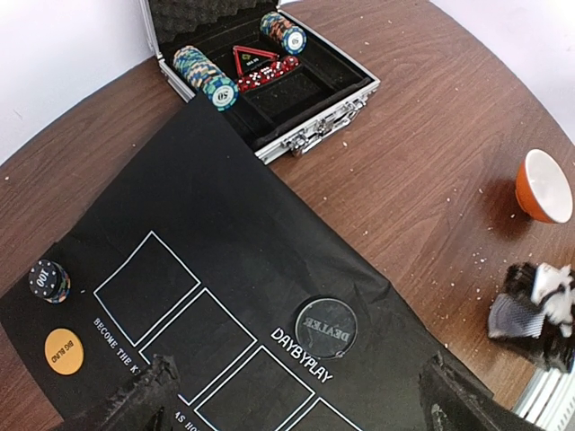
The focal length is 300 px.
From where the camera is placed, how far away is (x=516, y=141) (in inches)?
16.60

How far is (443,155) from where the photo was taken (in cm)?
37.8

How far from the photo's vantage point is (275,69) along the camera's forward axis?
353 millimetres

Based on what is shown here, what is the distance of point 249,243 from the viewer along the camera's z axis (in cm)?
28.3

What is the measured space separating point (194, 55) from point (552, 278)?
1.516 ft

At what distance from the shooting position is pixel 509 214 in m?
0.367

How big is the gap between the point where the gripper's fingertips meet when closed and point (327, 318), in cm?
19.2

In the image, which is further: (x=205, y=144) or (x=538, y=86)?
(x=538, y=86)

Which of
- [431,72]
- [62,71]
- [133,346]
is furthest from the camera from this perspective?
[431,72]

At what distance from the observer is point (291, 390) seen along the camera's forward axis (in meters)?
0.260

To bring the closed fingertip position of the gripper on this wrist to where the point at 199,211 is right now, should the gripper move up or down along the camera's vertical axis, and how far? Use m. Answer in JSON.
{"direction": "up", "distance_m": 0.065}

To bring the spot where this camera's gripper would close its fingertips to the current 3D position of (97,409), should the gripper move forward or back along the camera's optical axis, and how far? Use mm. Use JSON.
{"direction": "back", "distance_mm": 38}

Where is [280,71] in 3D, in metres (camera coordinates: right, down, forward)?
(-0.020, -0.197, 0.355)

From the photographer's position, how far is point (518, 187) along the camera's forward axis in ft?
1.156

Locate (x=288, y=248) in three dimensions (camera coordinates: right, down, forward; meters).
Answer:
(-0.007, 0.022, 0.284)

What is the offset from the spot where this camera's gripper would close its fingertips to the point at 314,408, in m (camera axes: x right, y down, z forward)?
(0.017, 0.125, 0.163)

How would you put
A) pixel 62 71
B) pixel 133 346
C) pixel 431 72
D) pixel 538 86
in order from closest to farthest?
pixel 133 346
pixel 62 71
pixel 431 72
pixel 538 86

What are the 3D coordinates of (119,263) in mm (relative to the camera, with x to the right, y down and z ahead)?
(-179, 39, 270)

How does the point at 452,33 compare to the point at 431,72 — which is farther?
the point at 452,33

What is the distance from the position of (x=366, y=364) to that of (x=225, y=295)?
15.5 centimetres

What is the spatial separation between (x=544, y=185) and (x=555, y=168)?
3.4 centimetres

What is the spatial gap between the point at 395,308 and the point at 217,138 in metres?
0.243

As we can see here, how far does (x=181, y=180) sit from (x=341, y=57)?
0.873 feet

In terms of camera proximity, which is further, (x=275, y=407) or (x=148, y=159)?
(x=148, y=159)

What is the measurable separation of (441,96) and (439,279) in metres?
0.295

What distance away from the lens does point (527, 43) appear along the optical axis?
18.37 inches

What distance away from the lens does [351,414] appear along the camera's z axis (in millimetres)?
257
